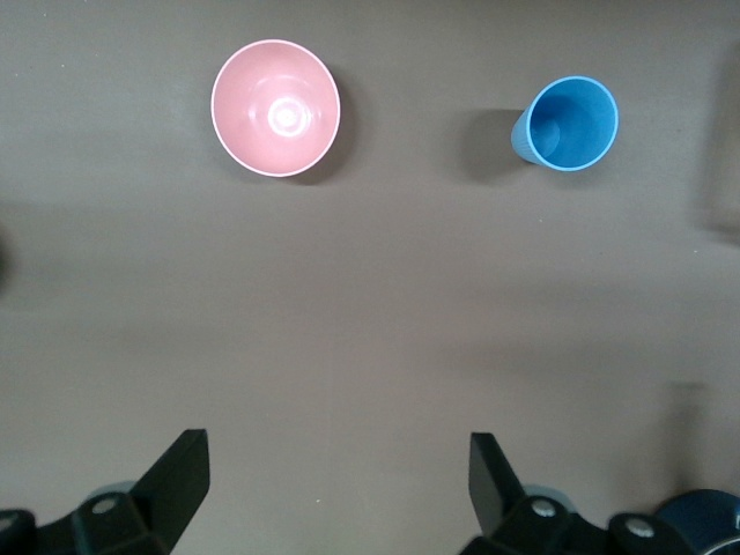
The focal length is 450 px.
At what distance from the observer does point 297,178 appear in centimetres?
52.7

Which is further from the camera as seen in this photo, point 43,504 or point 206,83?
point 43,504

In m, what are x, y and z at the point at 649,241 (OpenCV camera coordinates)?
(0.327, -0.045, 0.525)

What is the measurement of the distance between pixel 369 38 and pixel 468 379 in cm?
42.1

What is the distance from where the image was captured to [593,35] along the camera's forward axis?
1.582ft

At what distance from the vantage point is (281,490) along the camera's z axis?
2.019 feet

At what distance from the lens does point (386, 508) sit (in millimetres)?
614

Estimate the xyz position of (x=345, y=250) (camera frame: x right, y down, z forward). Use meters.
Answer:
(-0.034, -0.035, 0.542)

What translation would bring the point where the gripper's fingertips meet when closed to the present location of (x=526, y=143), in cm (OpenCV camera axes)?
(16.0, -19.1, 26.9)

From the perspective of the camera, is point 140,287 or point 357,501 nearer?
point 140,287

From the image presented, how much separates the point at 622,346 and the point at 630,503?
0.744 feet

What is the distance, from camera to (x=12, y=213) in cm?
55.0

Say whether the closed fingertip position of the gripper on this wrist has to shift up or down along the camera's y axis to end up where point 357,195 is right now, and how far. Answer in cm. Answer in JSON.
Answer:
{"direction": "up", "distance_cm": 15.8}

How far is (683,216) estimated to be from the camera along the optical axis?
1.697ft

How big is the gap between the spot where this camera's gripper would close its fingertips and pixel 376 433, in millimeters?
450

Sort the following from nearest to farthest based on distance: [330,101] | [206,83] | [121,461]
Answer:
[330,101], [206,83], [121,461]

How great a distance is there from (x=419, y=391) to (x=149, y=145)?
1.465ft

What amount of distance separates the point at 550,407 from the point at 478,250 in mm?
228

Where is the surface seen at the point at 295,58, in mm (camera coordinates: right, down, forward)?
(-81, -231, 464)

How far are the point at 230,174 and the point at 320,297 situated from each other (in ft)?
0.599

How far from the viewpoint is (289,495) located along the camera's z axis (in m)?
0.616

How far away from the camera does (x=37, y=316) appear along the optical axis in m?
0.576

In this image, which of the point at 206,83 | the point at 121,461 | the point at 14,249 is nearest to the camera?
the point at 206,83

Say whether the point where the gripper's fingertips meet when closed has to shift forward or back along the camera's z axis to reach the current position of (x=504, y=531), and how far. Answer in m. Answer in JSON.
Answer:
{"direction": "back", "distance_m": 0.067}

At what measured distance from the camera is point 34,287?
56.9cm

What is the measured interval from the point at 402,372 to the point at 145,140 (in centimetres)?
42.1

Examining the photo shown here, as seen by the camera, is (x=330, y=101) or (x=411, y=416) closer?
(x=330, y=101)
